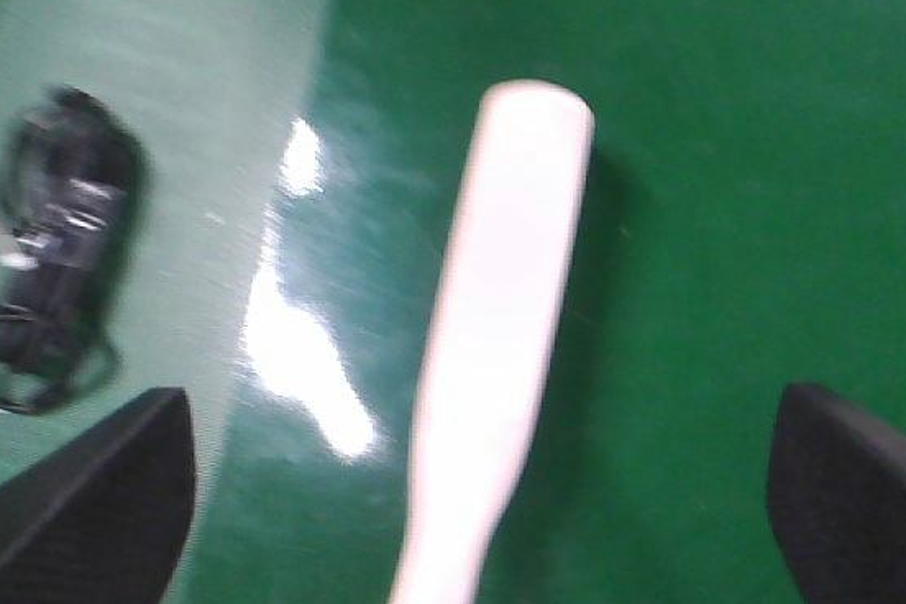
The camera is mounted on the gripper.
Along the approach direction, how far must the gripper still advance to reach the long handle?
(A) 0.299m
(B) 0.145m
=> (B) 0.145m
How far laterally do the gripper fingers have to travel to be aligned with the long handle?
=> 0.009m to the right
